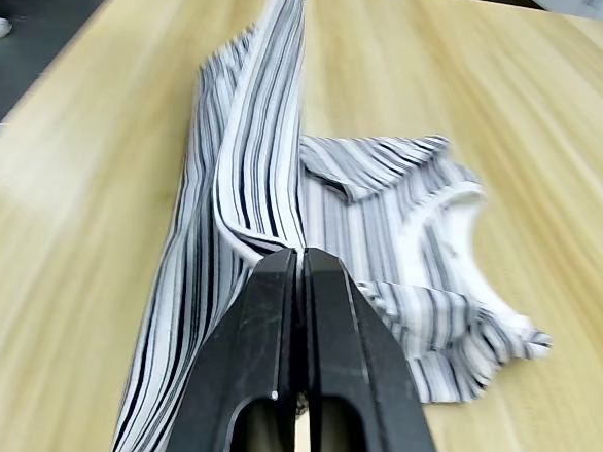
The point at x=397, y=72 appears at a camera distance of 0.43 m.
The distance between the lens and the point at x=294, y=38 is 0.17 m.
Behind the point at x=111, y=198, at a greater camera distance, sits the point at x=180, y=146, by 0.05 m.
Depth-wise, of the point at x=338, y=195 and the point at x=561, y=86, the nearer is the point at x=338, y=195.
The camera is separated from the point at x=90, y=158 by 0.28 m.
